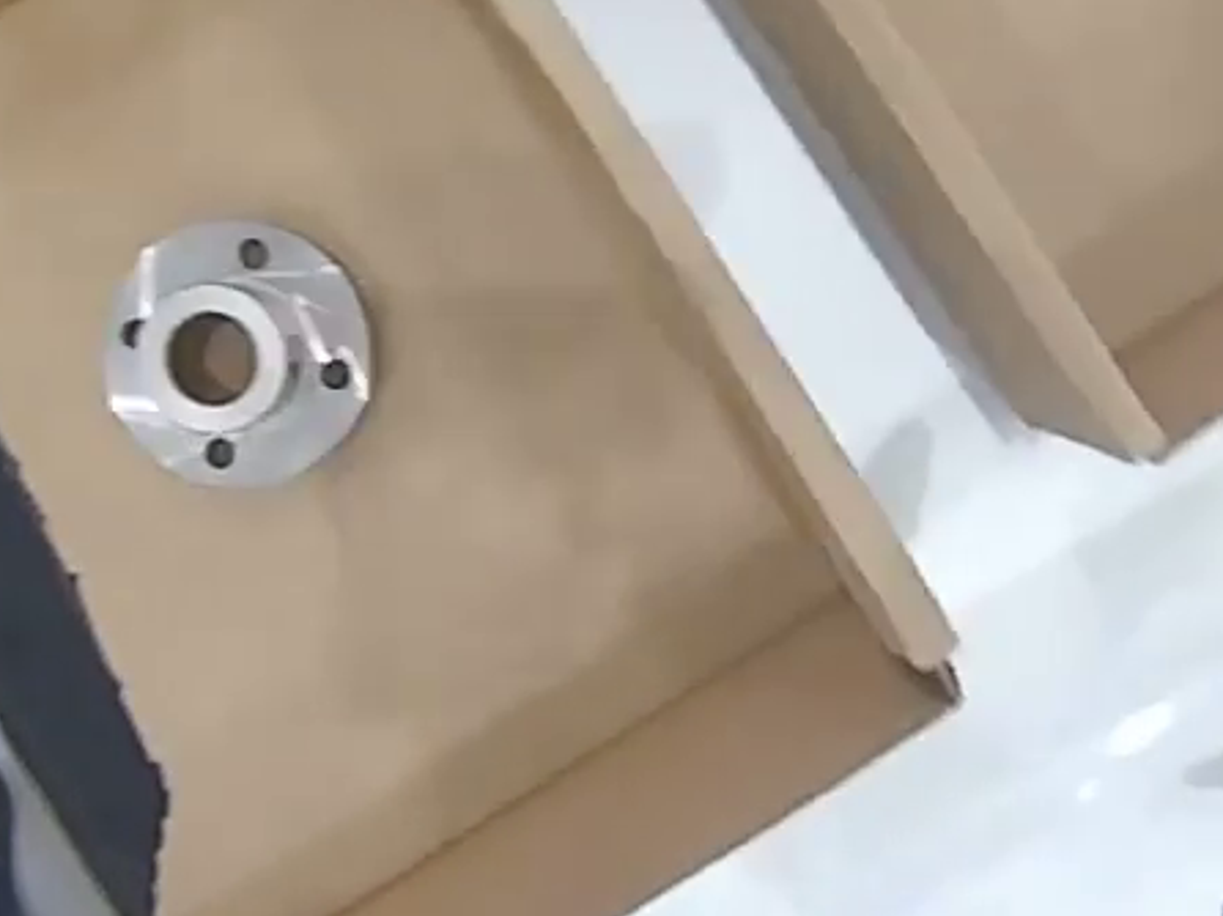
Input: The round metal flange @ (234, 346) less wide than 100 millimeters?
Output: Yep
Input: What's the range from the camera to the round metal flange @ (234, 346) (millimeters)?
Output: 272 millimeters
